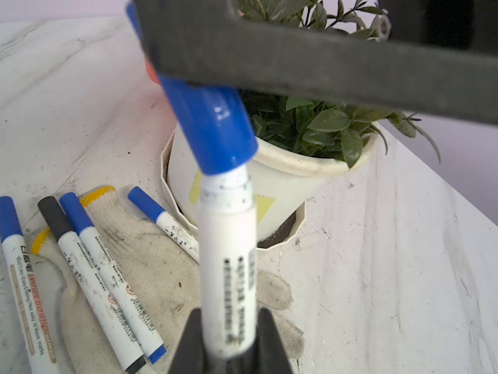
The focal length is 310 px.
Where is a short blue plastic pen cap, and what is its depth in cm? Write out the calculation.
Location: (214, 128)
Edges: (181, 128), (241, 100)
Span in the image = √((241 - 181)² + (128 - 100)²) = 66 px
Real span ≈ 1.3 cm
Depth = focal length · real span / span in the image = 310 · 1.3 / 66 = 6.1 cm
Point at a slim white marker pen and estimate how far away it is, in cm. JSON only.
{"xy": [227, 243], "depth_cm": 6.6}
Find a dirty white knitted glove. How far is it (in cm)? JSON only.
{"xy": [167, 286], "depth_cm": 24.7}
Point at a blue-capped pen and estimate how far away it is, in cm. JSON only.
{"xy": [23, 290], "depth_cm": 20.9}
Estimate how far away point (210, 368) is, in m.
0.070
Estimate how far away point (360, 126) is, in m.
0.183
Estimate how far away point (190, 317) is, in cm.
7.4
